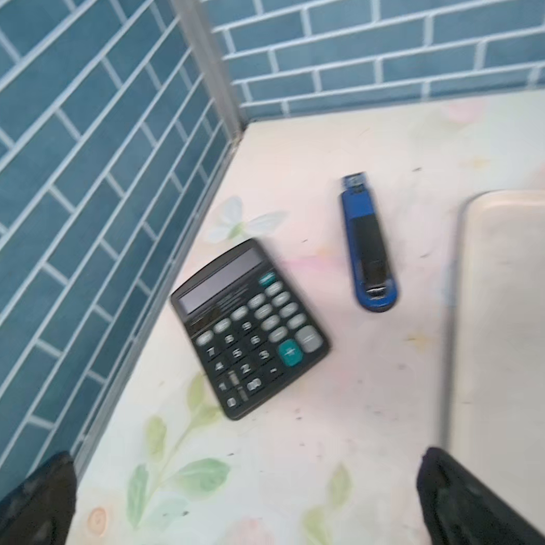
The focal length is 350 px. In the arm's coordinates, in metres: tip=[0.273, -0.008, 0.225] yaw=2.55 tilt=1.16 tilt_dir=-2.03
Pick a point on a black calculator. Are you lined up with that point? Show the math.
Black calculator: at (256, 334)
Going straight down, the gripper lands at: (331, 525)
Gap right in the picture ≈ -0.049 m
Gap up in the picture ≈ 0.146 m
Picture right, in the arm's axes = (cos(yaw), sin(yaw)) = (cos(2.55), sin(2.55)) = (-0.830, 0.558)
Picture up, in the arm's axes = (-sin(yaw), cos(yaw)) = (-0.558, -0.830)
Move = gap right × picture right + gap up × picture up = -0.049 × (-0.830, 0.558) + 0.146 × (-0.558, -0.830) = (-0.041, -0.149) m
Target = tip + move = (0.273, -0.008) + (-0.041, -0.149) = (0.232, -0.157) m
Distance to move = √((-0.041)² + (-0.149)²) = 0.155 m
Lined up (within 0.02 m)? 0.155 ≥ 0.02, so no
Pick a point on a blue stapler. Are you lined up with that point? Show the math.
Blue stapler: at (373, 278)
Going straight down, the gripper lands at: (331, 525)
Gap right in the picture ≈ 0.070 m
Gap up in the picture ≈ 0.165 m
Picture right, in the arm's axes = (cos(yaw), sin(yaw)) = (cos(2.55), sin(2.55)) = (-0.830, 0.558)
Picture up, in the arm's axes = (-sin(yaw), cos(yaw)) = (-0.558, -0.830)
Move = gap right × picture right + gap up × picture up = 0.070 × (-0.830, 0.558) + 0.165 × (-0.558, -0.830) = (-0.150, -0.098) m
Target = tip + move = (0.273, -0.008) + (-0.150, -0.098) = (0.123, -0.106) m
Distance to move = √((-0.150)² + (-0.098)²) = 0.179 m
Lined up (within 0.02 m)? 0.179 ≥ 0.02, so no
